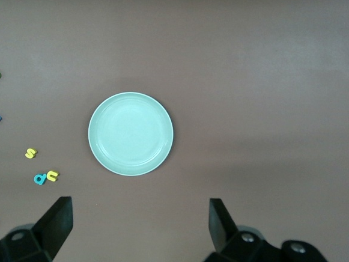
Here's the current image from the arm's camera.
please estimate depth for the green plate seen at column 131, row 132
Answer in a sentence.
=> The camera is separated from the green plate seen at column 131, row 132 by 56.4 cm.
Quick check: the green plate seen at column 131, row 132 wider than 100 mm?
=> yes
